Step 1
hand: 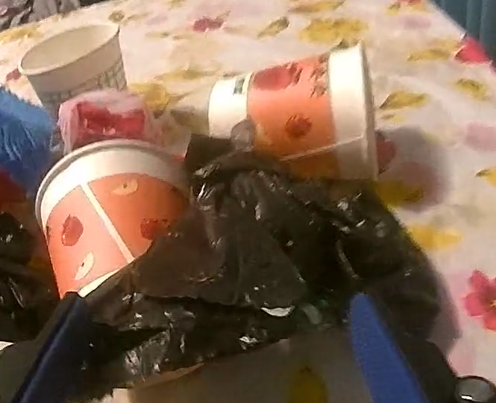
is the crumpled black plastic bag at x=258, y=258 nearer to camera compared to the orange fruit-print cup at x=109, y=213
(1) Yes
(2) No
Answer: 1
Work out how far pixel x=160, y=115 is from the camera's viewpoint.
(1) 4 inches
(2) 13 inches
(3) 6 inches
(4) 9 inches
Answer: 2
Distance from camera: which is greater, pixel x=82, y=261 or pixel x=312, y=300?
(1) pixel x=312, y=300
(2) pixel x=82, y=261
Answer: 2
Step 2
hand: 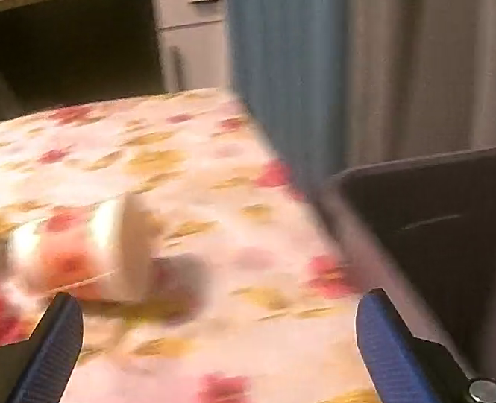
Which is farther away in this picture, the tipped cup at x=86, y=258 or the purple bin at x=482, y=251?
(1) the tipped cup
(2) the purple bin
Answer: 2
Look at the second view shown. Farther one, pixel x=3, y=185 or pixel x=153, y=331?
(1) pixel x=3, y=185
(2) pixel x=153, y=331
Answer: 1
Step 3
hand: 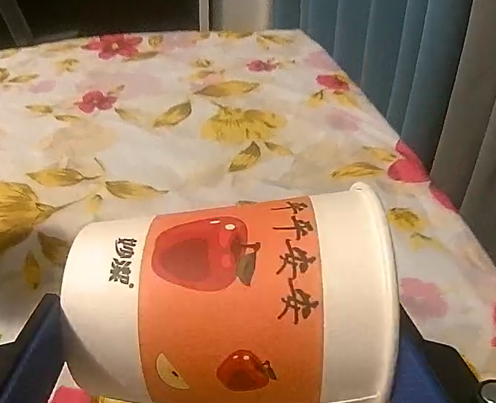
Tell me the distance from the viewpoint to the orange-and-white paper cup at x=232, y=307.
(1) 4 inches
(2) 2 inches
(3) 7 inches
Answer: 1
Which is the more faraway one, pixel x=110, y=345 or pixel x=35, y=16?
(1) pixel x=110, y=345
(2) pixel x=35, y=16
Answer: 2
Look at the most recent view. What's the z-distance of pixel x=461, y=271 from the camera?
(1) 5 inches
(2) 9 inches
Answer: 2
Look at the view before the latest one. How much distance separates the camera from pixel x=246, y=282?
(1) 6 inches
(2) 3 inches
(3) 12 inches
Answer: 3
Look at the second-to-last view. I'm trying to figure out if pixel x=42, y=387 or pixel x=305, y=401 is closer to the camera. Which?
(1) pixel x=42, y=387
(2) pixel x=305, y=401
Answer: 1
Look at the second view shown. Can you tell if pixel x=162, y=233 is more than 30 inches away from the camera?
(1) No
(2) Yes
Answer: 1
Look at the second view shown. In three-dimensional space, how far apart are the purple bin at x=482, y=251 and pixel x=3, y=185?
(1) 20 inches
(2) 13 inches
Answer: 1
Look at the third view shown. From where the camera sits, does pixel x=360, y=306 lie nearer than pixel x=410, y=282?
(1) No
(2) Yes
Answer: 2
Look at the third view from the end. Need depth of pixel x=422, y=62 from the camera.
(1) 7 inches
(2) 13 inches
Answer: 2
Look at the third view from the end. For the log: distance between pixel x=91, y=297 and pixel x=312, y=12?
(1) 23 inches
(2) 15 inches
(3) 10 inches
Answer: 2
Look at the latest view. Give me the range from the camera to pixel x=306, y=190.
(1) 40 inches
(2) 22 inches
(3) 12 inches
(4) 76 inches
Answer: 3
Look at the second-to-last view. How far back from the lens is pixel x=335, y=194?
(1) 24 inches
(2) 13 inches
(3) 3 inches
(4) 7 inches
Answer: 2
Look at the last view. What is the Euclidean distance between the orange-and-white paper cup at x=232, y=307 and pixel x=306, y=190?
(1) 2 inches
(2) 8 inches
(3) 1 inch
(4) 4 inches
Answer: 2
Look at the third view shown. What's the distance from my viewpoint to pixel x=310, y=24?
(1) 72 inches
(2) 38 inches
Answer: 2
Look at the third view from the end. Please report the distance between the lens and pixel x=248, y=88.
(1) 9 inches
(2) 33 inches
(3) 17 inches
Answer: 1
